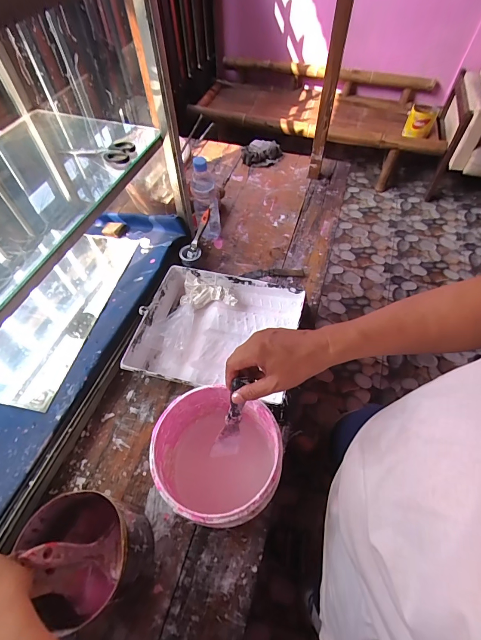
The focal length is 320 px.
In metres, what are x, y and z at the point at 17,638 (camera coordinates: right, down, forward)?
(-0.167, 0.239, 0.242)

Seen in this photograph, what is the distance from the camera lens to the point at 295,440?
1.262m

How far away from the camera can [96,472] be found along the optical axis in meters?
0.613

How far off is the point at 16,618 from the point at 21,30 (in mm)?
919

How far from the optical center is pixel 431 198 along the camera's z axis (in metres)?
2.222

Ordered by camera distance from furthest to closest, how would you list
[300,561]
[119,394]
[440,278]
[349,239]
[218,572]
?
1. [349,239]
2. [440,278]
3. [300,561]
4. [119,394]
5. [218,572]

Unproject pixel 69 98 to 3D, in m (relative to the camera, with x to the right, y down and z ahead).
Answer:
(-0.382, -0.495, 0.720)

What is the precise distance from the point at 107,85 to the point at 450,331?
77.3 centimetres

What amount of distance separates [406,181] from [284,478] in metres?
2.151

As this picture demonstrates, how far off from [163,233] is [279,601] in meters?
1.239

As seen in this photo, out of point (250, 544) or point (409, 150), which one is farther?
point (409, 150)

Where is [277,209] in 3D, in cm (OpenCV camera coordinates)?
(12.1, -35.8, 104.9)

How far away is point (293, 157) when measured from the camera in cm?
120.7

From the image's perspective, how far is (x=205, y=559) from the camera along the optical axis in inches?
21.09

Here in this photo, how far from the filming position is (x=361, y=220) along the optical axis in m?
2.142

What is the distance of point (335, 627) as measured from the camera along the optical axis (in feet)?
1.285

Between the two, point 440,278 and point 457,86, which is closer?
point 440,278

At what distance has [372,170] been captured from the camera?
7.978 feet

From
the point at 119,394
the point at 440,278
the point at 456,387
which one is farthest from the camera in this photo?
the point at 440,278

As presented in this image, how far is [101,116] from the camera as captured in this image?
0.737 meters

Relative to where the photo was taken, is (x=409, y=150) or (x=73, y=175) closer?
(x=73, y=175)

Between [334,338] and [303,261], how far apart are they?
567mm

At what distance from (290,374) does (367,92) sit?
2.685 m
